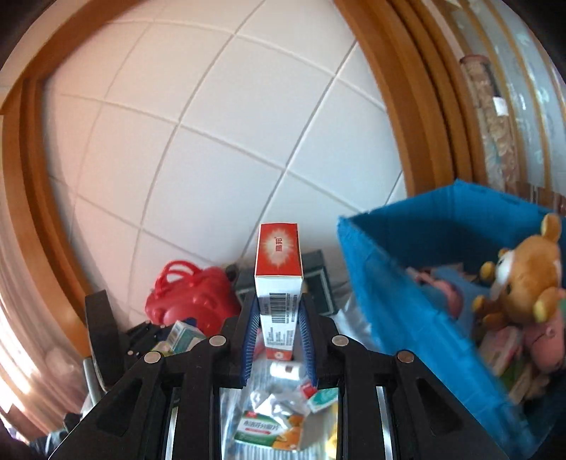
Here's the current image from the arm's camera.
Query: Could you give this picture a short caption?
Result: Gripper holding a red-topped box
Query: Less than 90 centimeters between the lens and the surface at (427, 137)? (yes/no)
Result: Yes
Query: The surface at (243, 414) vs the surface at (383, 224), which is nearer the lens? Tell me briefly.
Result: The surface at (243, 414) is closer.
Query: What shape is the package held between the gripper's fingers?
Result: A tall, narrow rectangular box
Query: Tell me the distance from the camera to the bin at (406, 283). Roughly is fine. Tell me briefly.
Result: Roughly 22 centimeters from the viewpoint.
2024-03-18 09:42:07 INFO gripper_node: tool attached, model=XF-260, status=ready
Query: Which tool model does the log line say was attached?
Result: The log line gives the attached tool model as XF-260.
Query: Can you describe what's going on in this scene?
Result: A dark two-fingered gripper is holding a narrow white box with a red top above a jumble of packages and other items. On the right, a blue bin holds plush toys and assorted things, and a pale wall with diagonal seams rises behind. The wide-angle view makes the wooden frames at the sides look curved.
